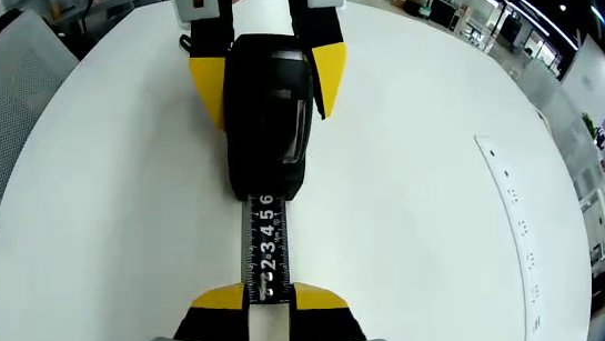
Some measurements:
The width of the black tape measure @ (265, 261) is 2.4 cm.
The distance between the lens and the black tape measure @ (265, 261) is 12.4 cm.
